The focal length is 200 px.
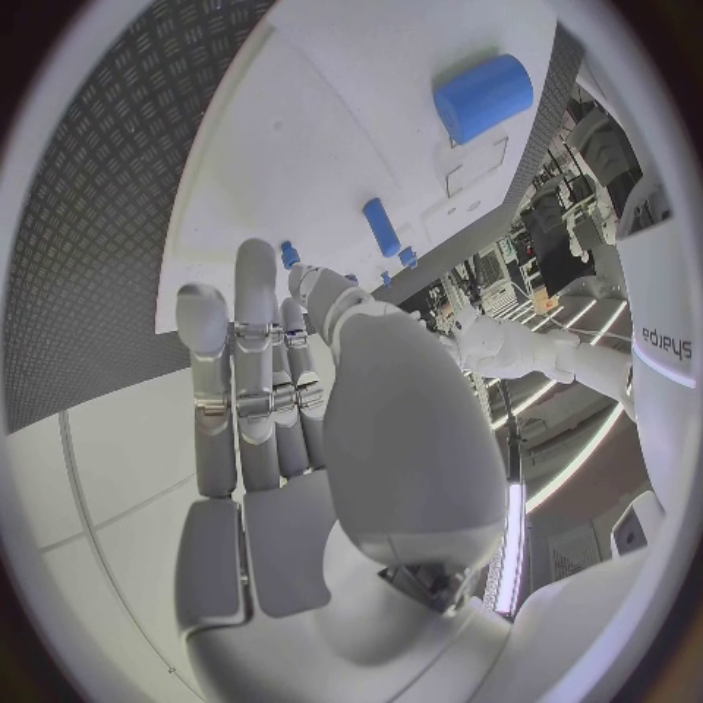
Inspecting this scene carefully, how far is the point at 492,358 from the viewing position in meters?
0.397

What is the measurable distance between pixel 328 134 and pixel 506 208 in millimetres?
421

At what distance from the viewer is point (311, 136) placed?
7.7 centimetres

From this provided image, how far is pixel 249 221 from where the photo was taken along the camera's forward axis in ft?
0.350

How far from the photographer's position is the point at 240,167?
74 millimetres

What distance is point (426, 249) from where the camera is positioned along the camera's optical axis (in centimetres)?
31.4

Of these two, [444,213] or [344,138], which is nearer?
[344,138]

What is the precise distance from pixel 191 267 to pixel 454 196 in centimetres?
26.6

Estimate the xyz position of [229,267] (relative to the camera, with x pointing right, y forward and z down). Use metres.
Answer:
(-0.093, 0.138, -0.053)

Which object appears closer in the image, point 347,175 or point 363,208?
point 347,175

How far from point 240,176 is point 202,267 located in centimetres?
7.1

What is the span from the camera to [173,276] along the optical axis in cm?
10.9

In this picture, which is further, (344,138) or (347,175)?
(347,175)

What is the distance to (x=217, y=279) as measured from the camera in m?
0.144

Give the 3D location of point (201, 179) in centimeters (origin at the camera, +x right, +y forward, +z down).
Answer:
(-6.9, 6.6, -6.5)

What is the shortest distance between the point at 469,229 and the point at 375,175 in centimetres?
31.7

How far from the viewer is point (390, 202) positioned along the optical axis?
0.157 meters
